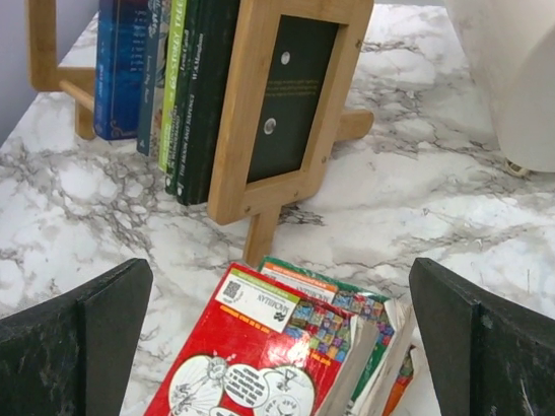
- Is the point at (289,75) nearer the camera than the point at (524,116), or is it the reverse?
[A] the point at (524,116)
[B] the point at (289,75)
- A
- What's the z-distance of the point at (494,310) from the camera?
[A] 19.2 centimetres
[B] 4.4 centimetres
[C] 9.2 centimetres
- C
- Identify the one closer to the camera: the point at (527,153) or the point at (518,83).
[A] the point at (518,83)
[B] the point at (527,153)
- A
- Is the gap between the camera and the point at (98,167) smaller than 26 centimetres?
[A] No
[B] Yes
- A
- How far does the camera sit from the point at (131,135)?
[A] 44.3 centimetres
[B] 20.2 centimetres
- A
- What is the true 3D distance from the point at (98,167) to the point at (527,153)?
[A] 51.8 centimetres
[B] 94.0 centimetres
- A
